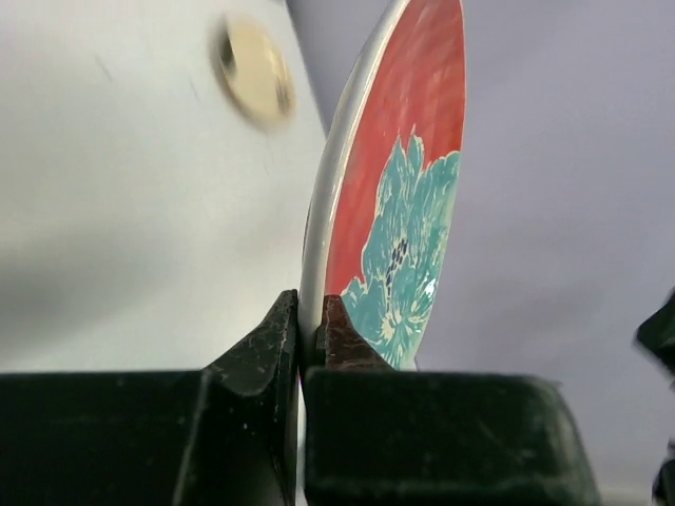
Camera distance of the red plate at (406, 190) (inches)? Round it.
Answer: 9 in
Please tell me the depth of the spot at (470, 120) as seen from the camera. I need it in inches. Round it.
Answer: 27 in
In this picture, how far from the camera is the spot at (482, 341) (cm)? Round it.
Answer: 76 cm
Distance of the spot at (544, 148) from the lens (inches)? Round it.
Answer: 25 in
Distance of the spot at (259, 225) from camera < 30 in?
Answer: yep
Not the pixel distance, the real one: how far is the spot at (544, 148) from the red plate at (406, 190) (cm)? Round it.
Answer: 51 cm
